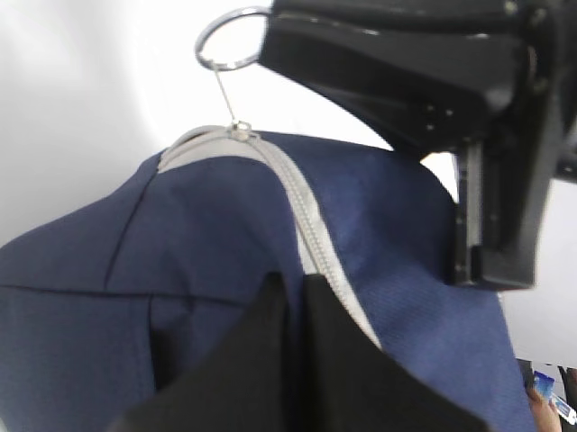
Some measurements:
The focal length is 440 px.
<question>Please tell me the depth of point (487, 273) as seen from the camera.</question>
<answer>135 mm</answer>
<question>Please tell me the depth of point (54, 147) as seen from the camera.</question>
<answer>240 mm</answer>
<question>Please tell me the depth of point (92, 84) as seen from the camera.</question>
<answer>257 mm</answer>
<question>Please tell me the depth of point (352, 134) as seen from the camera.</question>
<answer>460 mm</answer>
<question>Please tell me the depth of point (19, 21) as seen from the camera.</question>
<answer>230 mm</answer>
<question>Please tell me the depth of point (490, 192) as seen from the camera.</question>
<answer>139 mm</answer>
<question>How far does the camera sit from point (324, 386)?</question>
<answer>69 mm</answer>
